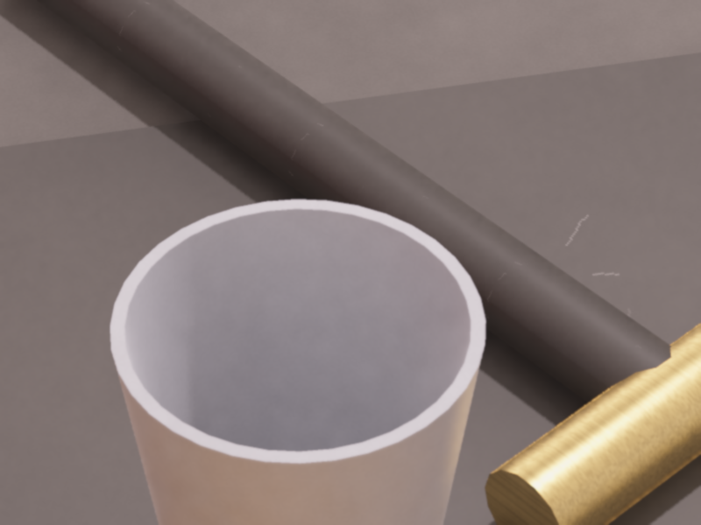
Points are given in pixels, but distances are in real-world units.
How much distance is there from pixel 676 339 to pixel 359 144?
103 millimetres

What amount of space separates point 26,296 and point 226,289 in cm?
13.1

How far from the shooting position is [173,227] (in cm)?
65.8

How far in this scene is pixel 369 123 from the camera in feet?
2.271

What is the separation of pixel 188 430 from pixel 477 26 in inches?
11.62

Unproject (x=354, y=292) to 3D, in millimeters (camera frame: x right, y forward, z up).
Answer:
(1, 524, -7)

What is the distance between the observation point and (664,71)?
0.711 metres

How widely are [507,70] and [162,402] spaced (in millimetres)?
234

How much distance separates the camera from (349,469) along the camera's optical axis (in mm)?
463

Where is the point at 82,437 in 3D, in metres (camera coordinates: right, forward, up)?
(-0.069, 0.599, -0.045)

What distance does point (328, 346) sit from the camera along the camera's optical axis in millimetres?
536

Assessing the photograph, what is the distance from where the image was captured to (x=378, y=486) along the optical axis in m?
0.471

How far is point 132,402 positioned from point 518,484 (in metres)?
0.120

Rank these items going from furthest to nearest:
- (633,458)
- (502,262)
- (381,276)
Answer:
1. (502,262)
2. (633,458)
3. (381,276)

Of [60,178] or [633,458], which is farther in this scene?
[60,178]

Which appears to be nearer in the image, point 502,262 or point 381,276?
point 381,276

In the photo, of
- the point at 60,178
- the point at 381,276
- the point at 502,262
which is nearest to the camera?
the point at 381,276

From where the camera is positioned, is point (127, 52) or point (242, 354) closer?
point (242, 354)

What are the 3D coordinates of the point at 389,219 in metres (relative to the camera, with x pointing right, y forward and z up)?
(0.009, 0.511, 0.010)

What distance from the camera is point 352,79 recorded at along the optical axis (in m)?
0.709

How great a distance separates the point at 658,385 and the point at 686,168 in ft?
0.390

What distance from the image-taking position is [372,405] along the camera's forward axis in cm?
54.0

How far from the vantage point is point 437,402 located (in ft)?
1.542
